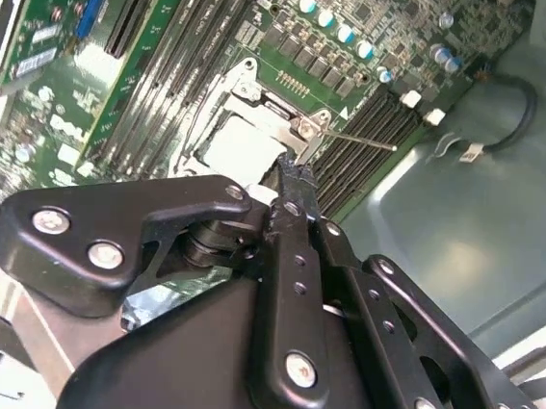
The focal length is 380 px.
Input: Tell me the distance from the camera to the spot at <275, 173>. No need to be exact. Use a full sentence.
Output: As far as I can tell, the spot at <275, 173> is 16 cm from the camera.
Input: Straight-line distance, the spot at <215, 5> to the spot at <72, 182>? No need to be exact. Use a full sentence.
Output: Going straight from the spot at <215, 5> to the spot at <72, 182> covers 15 cm.
Input: What's the camera depth reading for the spot at <332, 131>? No need to be exact. Use a full sentence.
Output: The range from the camera to the spot at <332, 131> is 24 cm.
